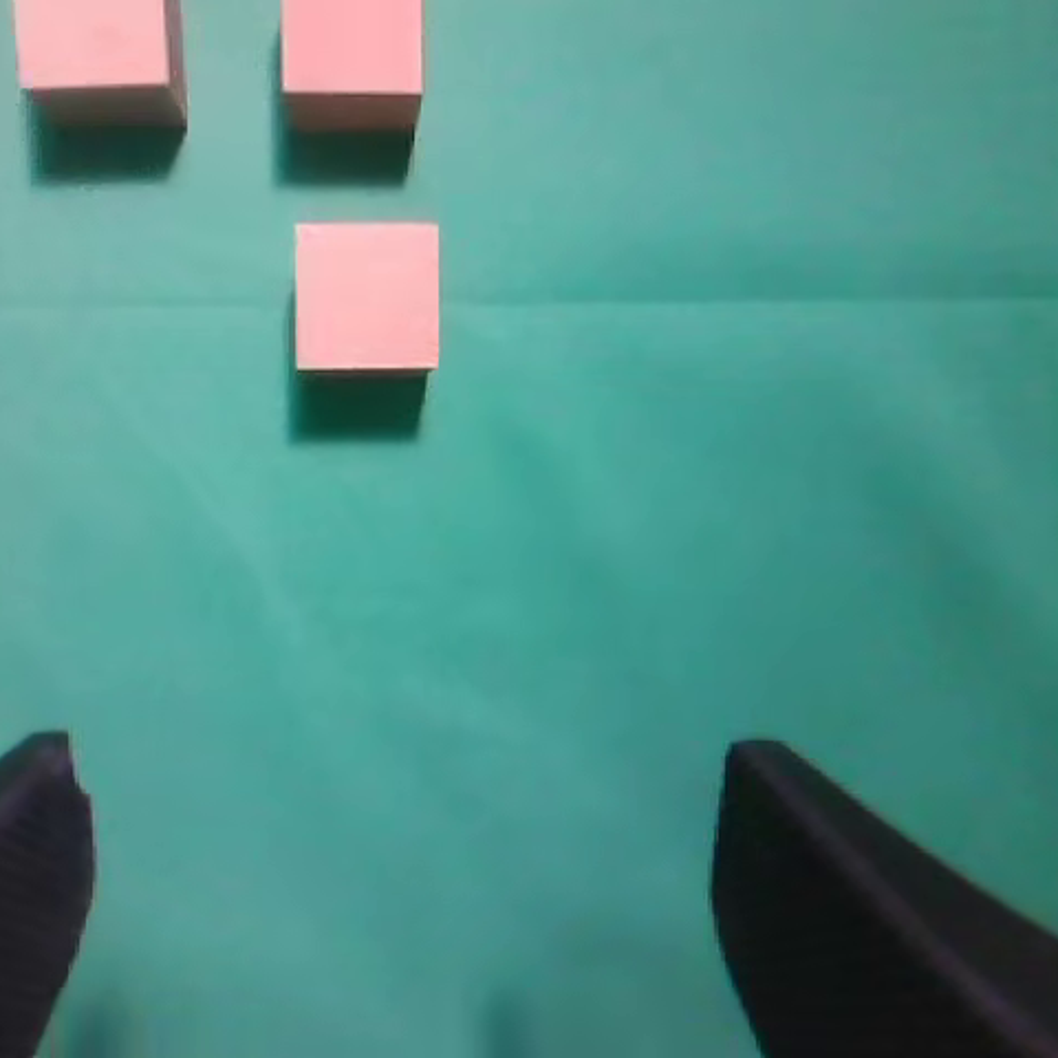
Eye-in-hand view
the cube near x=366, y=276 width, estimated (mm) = 30
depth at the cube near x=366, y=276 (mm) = 230
